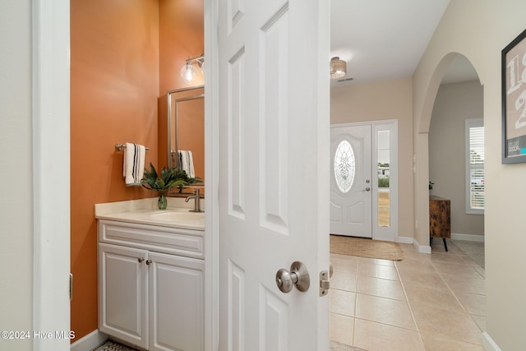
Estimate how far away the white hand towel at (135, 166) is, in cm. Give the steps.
Endpoints: (134, 143), (133, 185)
Actual span: about 34.1 cm
Span in the image = sqrt((134 - 133)^2 + (185 - 143)^2) = 42 px
Focal length: about 250 px
Distance = focal length * actual span / span in the image = 250 * 34.1 / 42 = 203.0 cm
